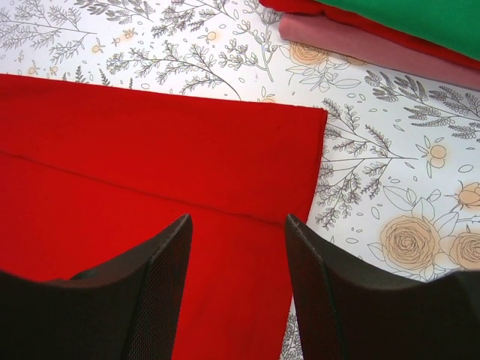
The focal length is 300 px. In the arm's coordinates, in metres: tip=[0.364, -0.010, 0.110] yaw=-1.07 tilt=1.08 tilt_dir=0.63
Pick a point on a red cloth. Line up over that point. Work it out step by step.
Red cloth: at (103, 164)
Where the gripper would land: (267, 228)
Error right in the picture ≈ -0.160 m
Error up in the picture ≈ 0.064 m
Picture right, in the arm's axes = (cos(yaw), sin(yaw)) = (cos(-1.07), sin(-1.07)) = (0.480, -0.877)
Picture up, in the arm's axes = (-sin(yaw), cos(yaw)) = (0.877, 0.480)
Move = error right × picture right + error up × picture up = -0.160 × (0.480, -0.877) + 0.064 × (0.877, 0.480) = (-0.021, 0.171) m
New position = tip + move = (0.364, -0.010) + (-0.021, 0.171) = (0.343, 0.161) m
Distance to move = √((-0.021)² + 0.171²) = 0.172 m
Lined up to begin with (within 0.02 m)? 0.172 ≥ 0.02, so no
